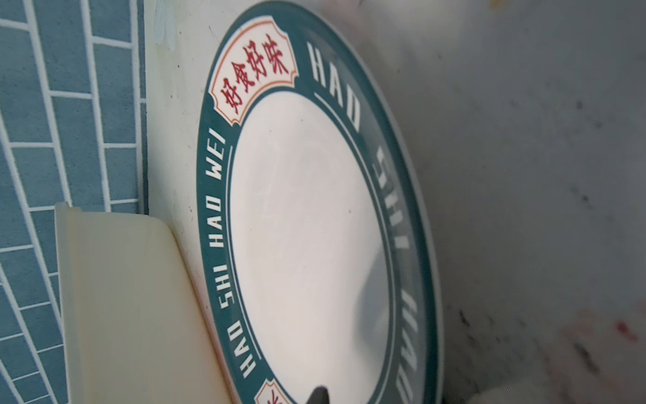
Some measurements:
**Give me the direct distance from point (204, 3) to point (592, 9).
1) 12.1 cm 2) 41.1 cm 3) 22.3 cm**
3) 22.3 cm

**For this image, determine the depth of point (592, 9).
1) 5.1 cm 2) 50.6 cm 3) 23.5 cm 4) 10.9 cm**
1) 5.1 cm

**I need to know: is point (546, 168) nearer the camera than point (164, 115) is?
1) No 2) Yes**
2) Yes

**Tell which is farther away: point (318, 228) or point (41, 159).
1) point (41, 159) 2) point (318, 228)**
1) point (41, 159)

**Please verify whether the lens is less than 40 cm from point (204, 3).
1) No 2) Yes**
2) Yes

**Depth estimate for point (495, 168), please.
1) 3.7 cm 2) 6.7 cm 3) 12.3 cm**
2) 6.7 cm

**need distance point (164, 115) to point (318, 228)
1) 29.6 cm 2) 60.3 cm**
1) 29.6 cm

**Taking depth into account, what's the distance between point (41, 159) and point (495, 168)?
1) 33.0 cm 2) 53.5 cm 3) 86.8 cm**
2) 53.5 cm

